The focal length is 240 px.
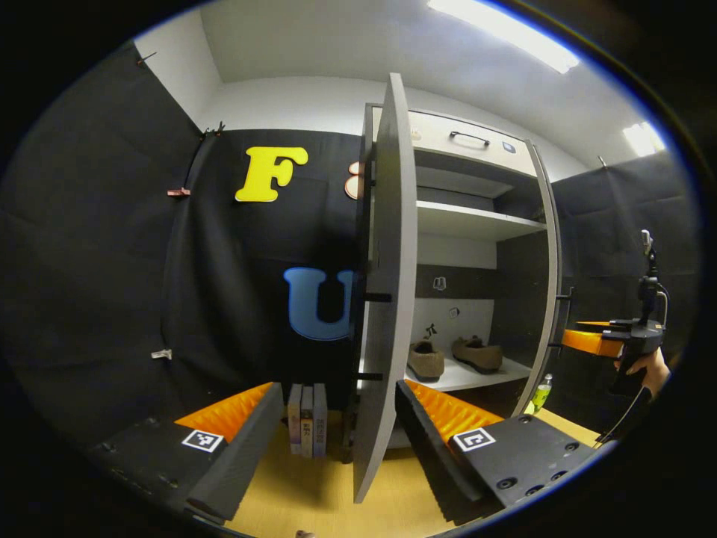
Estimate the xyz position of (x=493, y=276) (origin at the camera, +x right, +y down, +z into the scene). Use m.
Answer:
(0.500, 0.027, 0.783)

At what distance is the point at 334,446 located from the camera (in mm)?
545

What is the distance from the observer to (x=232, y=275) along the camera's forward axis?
0.788m

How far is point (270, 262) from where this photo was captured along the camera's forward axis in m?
0.844

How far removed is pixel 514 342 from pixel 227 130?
1.580m

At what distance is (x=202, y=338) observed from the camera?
71.9 cm

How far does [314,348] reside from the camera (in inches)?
33.17

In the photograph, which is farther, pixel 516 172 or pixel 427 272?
pixel 427 272

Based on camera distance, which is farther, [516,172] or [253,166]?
[253,166]

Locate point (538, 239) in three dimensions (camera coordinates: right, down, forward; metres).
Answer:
(0.544, -0.102, 0.562)

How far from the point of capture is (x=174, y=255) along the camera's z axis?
0.694 metres

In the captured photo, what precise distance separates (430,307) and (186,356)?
91.5 cm

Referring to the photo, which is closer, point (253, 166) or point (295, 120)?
point (253, 166)

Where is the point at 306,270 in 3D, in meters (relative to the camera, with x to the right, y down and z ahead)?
(-0.193, 0.008, 0.874)

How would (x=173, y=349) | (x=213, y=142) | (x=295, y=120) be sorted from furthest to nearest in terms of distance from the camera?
(x=295, y=120) → (x=213, y=142) → (x=173, y=349)

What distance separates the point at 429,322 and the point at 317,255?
49.0 centimetres

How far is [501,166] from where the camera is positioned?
1.761ft

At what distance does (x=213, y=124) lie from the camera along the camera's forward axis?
0.918 metres

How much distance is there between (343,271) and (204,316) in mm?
574

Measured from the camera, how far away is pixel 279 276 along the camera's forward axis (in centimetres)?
84.7

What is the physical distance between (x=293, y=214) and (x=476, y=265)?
0.726m

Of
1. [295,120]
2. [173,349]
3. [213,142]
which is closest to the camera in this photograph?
[173,349]

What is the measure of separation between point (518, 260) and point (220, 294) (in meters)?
1.042
